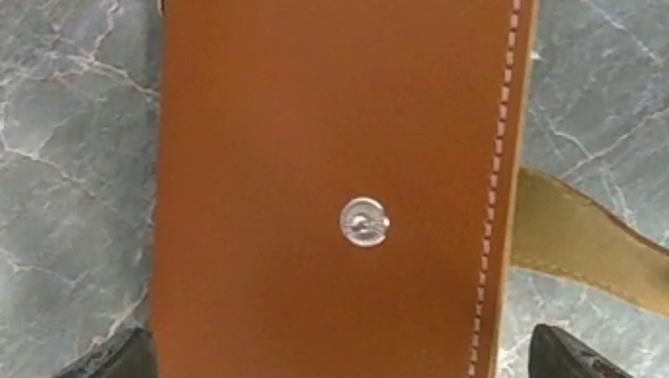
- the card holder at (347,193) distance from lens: 15.0 centimeters
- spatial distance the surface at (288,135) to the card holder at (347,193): 1.6 centimeters
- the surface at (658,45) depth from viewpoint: 21.4 centimeters
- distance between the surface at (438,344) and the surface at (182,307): 5.3 centimeters
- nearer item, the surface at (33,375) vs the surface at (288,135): the surface at (288,135)
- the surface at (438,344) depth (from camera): 14.7 centimeters
